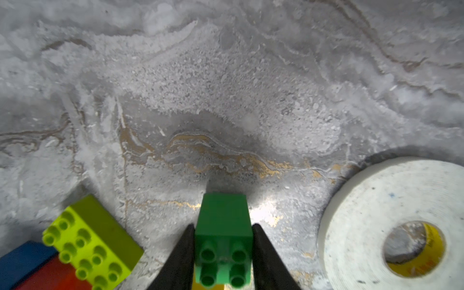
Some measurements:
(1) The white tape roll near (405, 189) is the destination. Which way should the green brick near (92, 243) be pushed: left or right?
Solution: right
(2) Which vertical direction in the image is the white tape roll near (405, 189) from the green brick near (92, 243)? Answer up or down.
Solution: up
